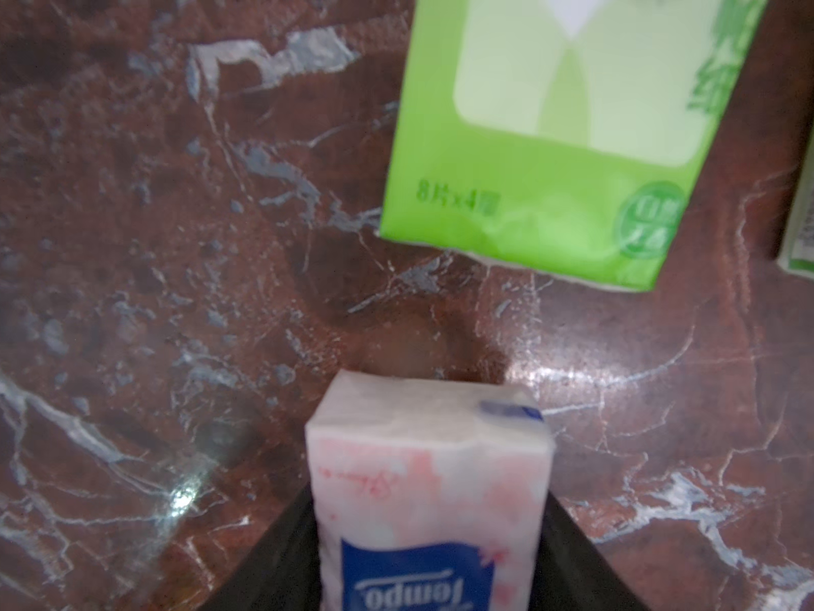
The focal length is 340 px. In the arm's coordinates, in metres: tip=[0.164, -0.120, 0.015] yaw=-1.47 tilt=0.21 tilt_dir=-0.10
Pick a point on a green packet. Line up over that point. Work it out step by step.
Green packet: at (564, 100)
Where the gripper would land: (422, 497)
Error right in the image: about 0.021 m
Error up in the image: about 0.087 m
Image right, in the arm's axes = (cos(yaw), sin(yaw)) = (cos(-1.47), sin(-1.47)) = (0.101, -0.995)
Image up, in the arm's axes = (-sin(yaw), cos(yaw)) = (0.995, 0.101)
Move = error right * image right + error up * image up = 0.021 * (0.101, -0.995) + 0.087 * (0.995, 0.101) = (0.089, -0.012) m
New position = tip + move = (0.164, -0.120) + (0.089, -0.012) = (0.253, -0.132) m
Distance to move = sqrt(0.089^2 + (-0.012)^2) = 0.090 m
Lined up before the move (within 0.02 m)? 0.090 >= 0.02, so no
